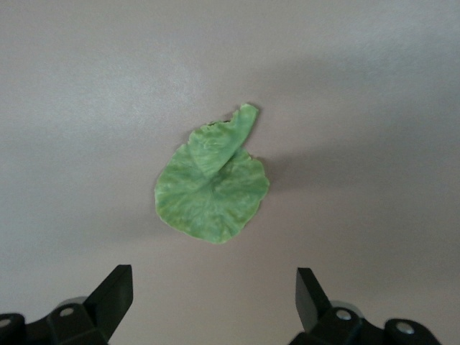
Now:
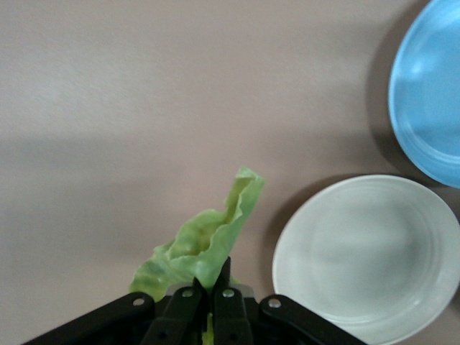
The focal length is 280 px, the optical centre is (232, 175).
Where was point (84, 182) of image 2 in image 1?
[324, 243]
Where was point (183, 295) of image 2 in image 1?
on the gripper
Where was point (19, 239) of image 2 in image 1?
[262, 301]
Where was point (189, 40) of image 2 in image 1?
[434, 93]
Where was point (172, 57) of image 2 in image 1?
[415, 113]
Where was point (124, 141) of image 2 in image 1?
[364, 201]
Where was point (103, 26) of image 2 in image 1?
[344, 97]
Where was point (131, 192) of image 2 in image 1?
[369, 245]
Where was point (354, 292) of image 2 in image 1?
out of view
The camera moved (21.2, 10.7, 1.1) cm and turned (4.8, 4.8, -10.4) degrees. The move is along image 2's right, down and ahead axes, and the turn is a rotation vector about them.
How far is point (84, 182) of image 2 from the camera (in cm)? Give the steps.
Match in image 1: (324, 243)
Lens distortion: small
Without the rotation = (324, 243) rotated by (-4.8, -4.8, 10.4) degrees = (285, 280)
Disparity in x = 285 − 84 = 201 px
Pixels from centre = 285 − 232 = 53 px
Depth = (focal length × move right − pixels from centre × move ahead) ÷ disparity = (280 × 21.2 − 53 × 1.1) ÷ 201 = (5936 − 58.3) ÷ 201 = 5877.7 ÷ 201 = 29.2 cm
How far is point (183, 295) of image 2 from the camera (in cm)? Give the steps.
Match in image 1: it moves with the camera, so can't triangulate
Depth ≈ 11.7 cm
